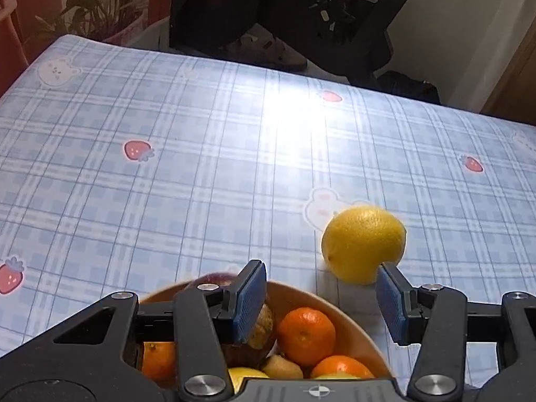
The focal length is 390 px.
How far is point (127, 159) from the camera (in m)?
0.312
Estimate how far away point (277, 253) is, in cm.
29.2
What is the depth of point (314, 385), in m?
0.061
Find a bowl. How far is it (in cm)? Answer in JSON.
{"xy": [353, 341], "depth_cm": 23.4}
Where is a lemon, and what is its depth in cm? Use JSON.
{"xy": [364, 237], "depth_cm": 25.8}
